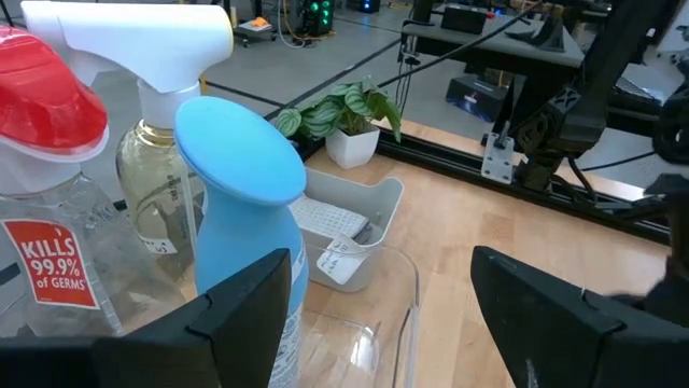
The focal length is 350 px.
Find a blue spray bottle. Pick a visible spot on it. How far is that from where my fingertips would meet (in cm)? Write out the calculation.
Where the fingertips would meet: pixel (379, 259), depth ≈ 11.0 cm
Blue spray bottle: pixel (242, 162), depth ≈ 13.6 cm
Ahead = object depth − fingertip depth = 13.6 − 11.0 = 2.6 cm
Right of the fingertips ≈ -5.1 cm
Down from the fingertips ≈ -3.3 cm
Straight-line distance = √(ahead² + right² + down²) = √(2.6² + (-5.1)² + (-3.3)²) = 6.6 cm
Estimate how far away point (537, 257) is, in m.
0.47
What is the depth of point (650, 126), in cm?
83.7
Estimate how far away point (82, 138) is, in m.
0.13
